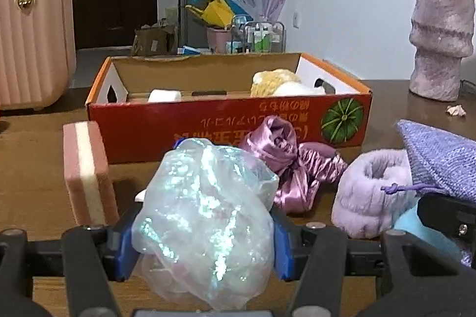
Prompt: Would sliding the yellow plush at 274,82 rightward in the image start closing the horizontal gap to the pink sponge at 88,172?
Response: No

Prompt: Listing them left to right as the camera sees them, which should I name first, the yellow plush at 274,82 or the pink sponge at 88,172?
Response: The pink sponge

